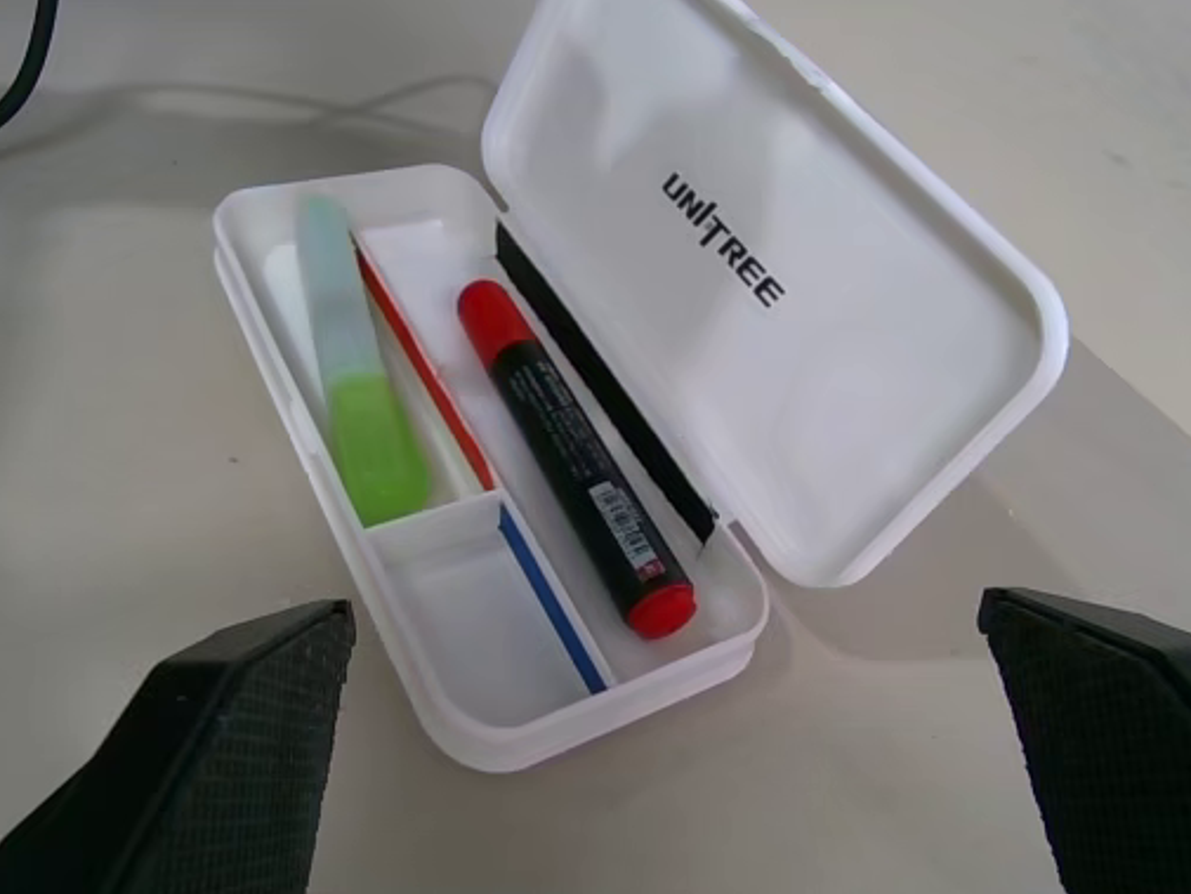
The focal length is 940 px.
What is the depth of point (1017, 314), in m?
0.20
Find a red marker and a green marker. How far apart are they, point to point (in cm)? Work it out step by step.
Red marker: pixel (649, 588), depth: about 21.8 cm
Green marker: pixel (383, 470), depth: about 22.9 cm
Difference across the image: about 7.1 cm
Depth difference = 22.9 - 21.8 = 1.1 cm
Distance = sqrt(difference across the image^2 + depth difference^2) = sqrt(7.1^2 + 1.1^2) = 7.2 cm
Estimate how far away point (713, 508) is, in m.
0.24
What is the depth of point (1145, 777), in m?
0.07
